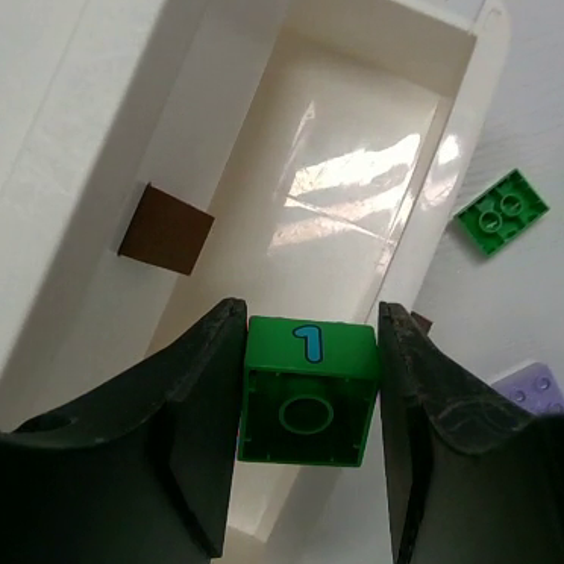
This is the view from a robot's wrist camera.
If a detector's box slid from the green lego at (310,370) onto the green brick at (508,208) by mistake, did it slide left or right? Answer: Right
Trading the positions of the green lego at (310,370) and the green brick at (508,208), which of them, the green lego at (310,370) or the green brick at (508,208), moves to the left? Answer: The green brick
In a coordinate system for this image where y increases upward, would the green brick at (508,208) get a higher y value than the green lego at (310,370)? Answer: Yes
